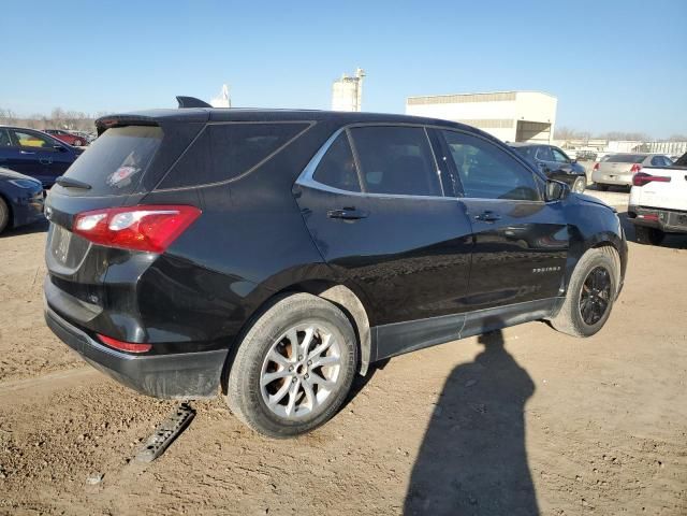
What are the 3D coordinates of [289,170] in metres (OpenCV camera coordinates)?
(-0.29, -0.47, 2.72)

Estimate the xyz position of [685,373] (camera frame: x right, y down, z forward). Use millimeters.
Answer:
(2545, 859, 3783)

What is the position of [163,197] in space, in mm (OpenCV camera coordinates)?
(-837, -282, 2365)

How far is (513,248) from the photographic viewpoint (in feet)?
12.1

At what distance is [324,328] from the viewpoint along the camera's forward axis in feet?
9.25

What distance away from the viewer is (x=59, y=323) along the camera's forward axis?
2.70m

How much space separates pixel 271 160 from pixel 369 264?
0.80 meters

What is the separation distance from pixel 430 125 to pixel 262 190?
1438mm

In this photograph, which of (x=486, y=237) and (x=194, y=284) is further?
(x=486, y=237)

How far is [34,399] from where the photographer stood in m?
3.13

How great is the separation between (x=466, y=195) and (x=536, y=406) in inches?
57.3

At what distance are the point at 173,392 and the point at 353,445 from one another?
40.0 inches

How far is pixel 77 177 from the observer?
108 inches

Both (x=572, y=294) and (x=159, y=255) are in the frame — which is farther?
(x=572, y=294)

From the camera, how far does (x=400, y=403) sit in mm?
3250

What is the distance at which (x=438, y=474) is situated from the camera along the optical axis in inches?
101

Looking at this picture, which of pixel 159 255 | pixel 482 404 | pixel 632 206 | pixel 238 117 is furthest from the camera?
pixel 632 206

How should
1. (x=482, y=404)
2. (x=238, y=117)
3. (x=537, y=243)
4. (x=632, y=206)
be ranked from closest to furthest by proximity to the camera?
1. (x=238, y=117)
2. (x=482, y=404)
3. (x=537, y=243)
4. (x=632, y=206)

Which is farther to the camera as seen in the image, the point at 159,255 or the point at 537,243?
the point at 537,243

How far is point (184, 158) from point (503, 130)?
5484 cm

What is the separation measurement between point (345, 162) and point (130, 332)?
4.84 ft

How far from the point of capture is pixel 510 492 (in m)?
2.44

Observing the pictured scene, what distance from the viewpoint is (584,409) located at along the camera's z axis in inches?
128
